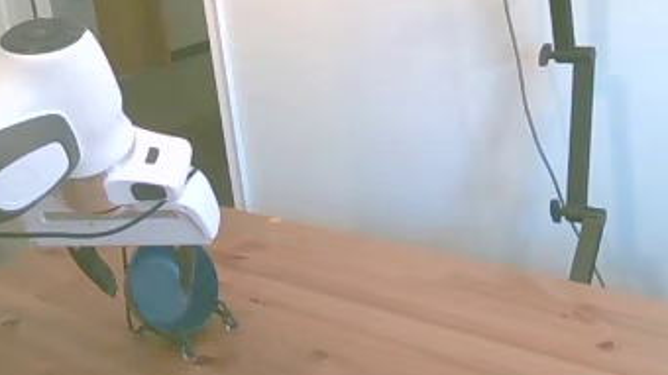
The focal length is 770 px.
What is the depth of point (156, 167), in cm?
70.8
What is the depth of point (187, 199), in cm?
71.7
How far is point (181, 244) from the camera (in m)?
0.78
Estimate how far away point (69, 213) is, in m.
0.76
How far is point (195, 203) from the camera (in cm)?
72.1
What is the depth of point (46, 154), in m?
0.62
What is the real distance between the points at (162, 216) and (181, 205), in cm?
3.8
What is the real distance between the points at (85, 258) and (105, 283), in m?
0.04
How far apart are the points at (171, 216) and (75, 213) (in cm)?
9.9
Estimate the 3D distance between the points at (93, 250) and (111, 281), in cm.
5.8
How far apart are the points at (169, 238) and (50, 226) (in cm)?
12.3
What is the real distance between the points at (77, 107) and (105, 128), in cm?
3.8
